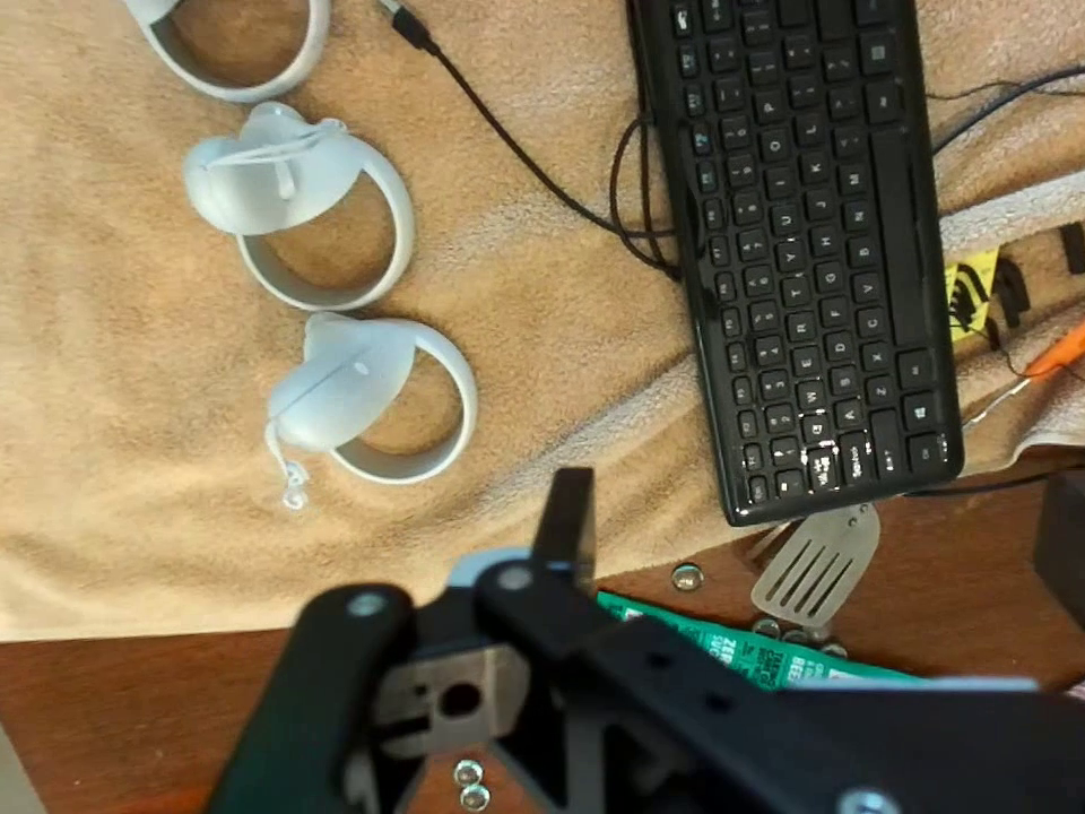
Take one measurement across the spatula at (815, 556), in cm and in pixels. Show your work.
Physical span: about 5.5 cm
Edges: (787, 537), (856, 585)
Span in pixels = sqrt((856 - 787)^2 + (585 - 537)^2) = 84 px
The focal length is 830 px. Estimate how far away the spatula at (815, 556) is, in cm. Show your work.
Distance from the camera = focal length * physical span / span in pixels = 830 * 5.5 / 84 = 54.3 cm
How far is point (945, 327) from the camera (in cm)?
44.9
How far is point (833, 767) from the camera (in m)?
0.07
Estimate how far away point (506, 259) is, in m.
0.46
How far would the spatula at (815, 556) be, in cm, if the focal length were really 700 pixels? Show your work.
Distance from the camera = focal length * physical span / span in pixels = 700 * 5.5 / 84 = 45.8 cm
